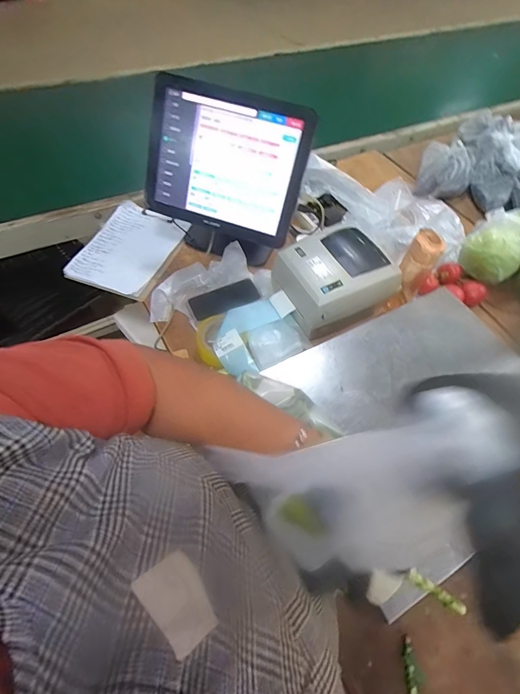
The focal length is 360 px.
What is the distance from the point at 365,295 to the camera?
0.736 metres

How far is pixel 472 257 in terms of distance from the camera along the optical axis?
0.897 m

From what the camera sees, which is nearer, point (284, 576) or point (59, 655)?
point (59, 655)

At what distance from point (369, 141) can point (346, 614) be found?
4.267 ft

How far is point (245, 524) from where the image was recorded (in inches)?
11.29

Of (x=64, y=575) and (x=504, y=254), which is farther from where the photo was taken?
(x=504, y=254)

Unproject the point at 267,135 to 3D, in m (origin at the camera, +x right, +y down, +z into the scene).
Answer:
(0.013, -0.398, 0.685)

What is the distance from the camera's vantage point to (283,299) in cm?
77.4

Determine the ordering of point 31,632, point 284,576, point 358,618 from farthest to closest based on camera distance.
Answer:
point 358,618 > point 284,576 > point 31,632

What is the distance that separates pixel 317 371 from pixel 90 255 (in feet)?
1.759

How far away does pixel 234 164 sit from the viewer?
712mm

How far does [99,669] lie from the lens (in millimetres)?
165

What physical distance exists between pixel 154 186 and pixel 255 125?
0.744 ft

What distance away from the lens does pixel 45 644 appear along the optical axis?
0.155 meters

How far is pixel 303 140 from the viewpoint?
27.48 inches

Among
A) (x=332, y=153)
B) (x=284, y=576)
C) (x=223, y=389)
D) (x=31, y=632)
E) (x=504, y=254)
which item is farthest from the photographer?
(x=332, y=153)

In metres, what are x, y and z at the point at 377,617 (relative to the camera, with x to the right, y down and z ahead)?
(0.185, 0.425, 0.572)

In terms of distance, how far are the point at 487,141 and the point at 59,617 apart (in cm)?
148.0

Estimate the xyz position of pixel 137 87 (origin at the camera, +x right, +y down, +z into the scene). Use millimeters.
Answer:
(-305, -642, 901)

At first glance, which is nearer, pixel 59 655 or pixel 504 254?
pixel 59 655

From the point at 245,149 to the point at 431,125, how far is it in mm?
1023

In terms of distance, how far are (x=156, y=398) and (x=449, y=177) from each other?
1.113 m

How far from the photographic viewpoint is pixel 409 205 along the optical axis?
104.8cm
